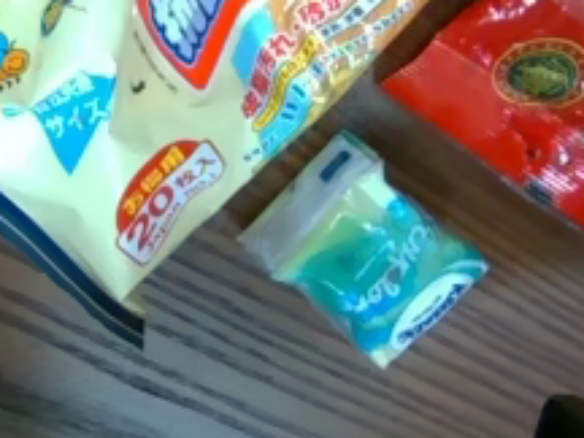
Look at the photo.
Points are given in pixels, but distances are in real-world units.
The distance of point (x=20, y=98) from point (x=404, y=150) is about 6.1 inches.
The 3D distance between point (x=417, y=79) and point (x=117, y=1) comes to 4.9 inches.
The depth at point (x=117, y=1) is 7.8 inches.
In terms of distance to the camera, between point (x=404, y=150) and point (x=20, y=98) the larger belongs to point (x=404, y=150).
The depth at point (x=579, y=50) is 11.4 inches.
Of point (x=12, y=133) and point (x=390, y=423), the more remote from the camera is point (x=390, y=423).
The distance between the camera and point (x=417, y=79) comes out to 11.6 inches.
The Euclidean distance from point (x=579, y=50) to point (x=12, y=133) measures 7.0 inches.
